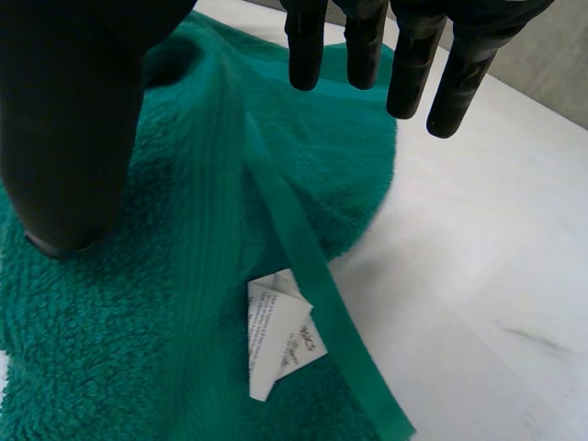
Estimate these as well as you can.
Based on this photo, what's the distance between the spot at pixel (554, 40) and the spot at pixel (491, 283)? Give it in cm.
About 54.4 cm apart.
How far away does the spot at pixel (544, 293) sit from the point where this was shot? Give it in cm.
I'd estimate 26.4 cm.
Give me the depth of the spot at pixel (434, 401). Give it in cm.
Roughly 18.5 cm from the viewpoint.
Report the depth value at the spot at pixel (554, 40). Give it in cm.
The depth is 58.1 cm.
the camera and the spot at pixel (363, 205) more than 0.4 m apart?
nope
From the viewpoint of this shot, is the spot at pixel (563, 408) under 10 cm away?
nope
